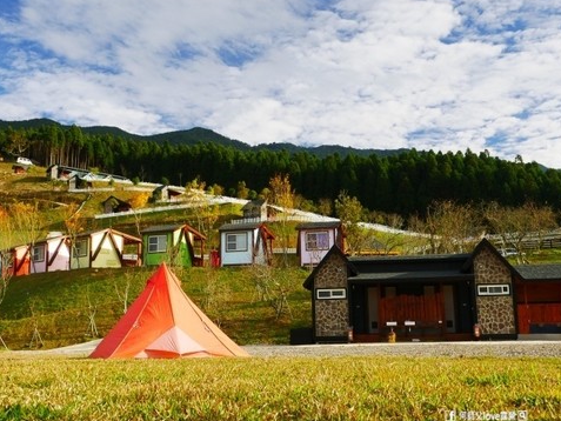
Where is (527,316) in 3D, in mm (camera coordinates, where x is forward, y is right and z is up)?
(25107, 10919, -4711)

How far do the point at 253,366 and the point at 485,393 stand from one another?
3915mm

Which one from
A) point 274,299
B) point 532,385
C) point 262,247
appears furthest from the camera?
point 262,247

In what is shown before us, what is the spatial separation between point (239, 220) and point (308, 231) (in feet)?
67.5

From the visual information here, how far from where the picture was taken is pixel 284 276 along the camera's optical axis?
3153 cm

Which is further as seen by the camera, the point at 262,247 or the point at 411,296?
the point at 262,247

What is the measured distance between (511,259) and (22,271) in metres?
42.0

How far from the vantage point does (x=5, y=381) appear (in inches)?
189

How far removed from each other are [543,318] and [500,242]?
1119 inches

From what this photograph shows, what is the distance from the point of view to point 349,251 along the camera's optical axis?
44400 millimetres

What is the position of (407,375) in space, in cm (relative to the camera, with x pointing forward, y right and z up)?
(537, 121, -158)

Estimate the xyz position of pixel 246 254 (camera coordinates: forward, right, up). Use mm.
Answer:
(43533, -2714, -3491)

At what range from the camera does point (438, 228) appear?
4578 cm

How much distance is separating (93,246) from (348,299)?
86.0 ft

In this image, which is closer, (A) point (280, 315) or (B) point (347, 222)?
(A) point (280, 315)

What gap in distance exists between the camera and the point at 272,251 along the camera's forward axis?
46.2 m

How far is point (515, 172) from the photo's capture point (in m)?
75.2

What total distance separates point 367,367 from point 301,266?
3583 cm

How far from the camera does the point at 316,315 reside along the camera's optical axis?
84.0 feet

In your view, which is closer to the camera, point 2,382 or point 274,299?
point 2,382

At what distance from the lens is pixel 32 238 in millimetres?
48395

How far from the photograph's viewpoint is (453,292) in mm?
26634

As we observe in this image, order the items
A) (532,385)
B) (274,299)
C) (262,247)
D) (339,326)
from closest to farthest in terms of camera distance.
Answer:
1. (532,385)
2. (339,326)
3. (274,299)
4. (262,247)
